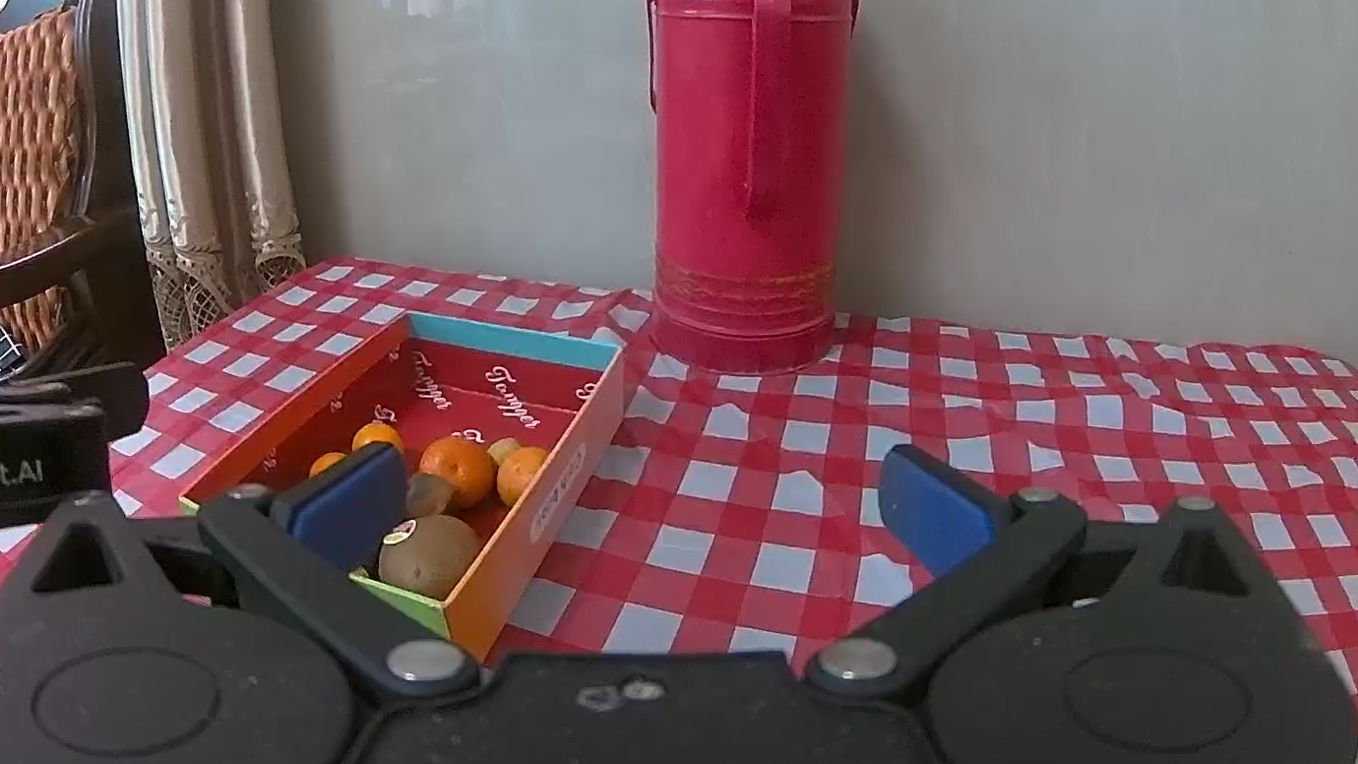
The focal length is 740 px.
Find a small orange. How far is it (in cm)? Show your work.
Position in the image: (458, 460)
Edges: (436, 440), (485, 497)
Apparent span = sqrt((485 - 436)**2 + (497 - 440)**2) = 75 px
True span ~ 4.2 cm
Distance from the camera = focal length * true span / apparent span = 740 * 4.2 / 75 = 41.4 cm
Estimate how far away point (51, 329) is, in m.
0.748
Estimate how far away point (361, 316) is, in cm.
63.8
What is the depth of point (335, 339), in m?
0.596
